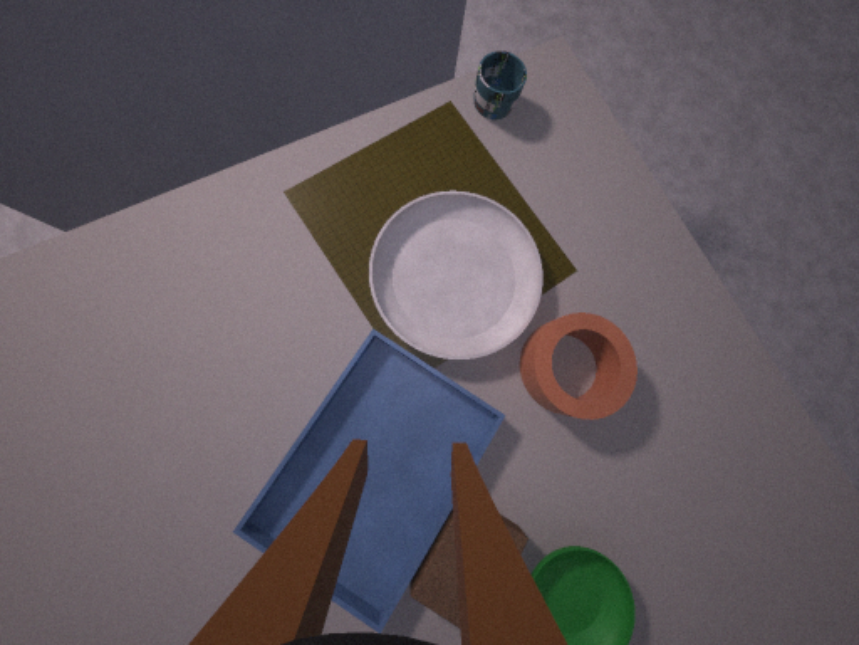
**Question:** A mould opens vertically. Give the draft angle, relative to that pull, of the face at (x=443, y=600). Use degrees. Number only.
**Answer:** 90

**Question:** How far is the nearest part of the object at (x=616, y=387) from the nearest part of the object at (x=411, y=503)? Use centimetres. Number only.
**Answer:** 4.2

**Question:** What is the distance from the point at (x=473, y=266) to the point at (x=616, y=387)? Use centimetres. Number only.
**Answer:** 20.6

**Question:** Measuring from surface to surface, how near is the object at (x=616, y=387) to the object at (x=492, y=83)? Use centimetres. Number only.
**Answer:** 27.7

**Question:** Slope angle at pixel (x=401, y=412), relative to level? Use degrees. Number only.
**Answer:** 0

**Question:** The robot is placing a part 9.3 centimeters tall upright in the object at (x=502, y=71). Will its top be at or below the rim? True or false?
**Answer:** False.

